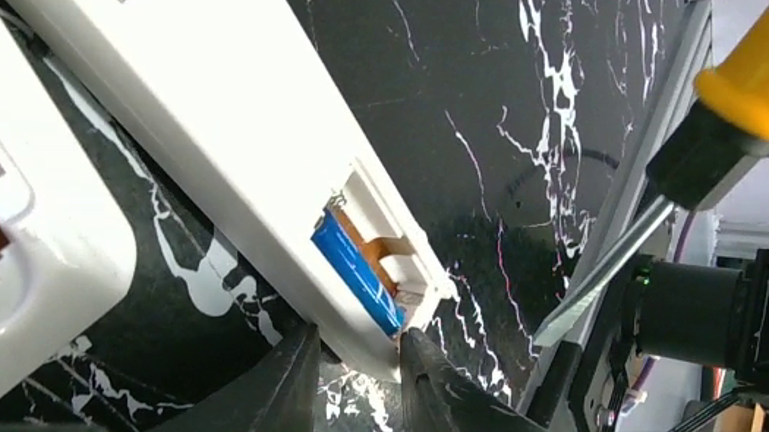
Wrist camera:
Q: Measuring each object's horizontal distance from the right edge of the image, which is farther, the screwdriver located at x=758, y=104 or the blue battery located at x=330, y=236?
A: the blue battery
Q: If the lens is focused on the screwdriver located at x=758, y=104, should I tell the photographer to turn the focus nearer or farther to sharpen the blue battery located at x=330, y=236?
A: farther
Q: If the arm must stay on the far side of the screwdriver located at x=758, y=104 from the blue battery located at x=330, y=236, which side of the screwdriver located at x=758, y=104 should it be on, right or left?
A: right
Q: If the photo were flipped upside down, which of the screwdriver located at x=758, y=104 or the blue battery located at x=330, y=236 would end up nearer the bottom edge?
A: the screwdriver
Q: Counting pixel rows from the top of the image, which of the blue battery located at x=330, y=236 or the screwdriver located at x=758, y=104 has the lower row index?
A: the screwdriver
